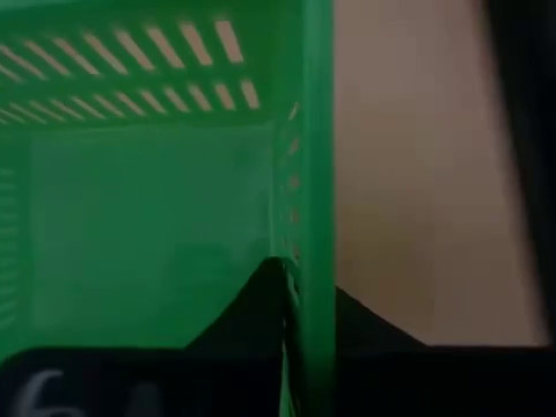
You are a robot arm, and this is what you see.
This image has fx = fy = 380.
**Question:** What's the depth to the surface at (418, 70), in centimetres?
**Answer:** approx. 14.7 cm

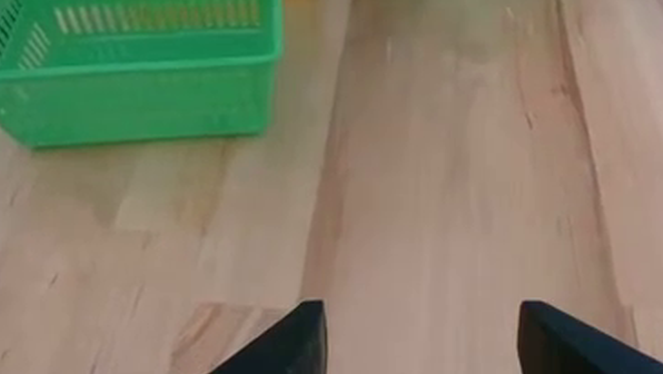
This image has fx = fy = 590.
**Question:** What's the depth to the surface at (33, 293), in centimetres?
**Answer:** approx. 26.0 cm

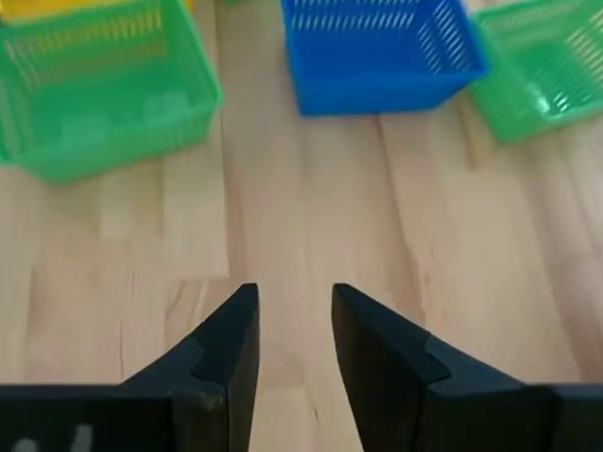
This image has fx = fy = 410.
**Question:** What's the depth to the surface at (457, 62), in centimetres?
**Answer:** approx. 34.8 cm

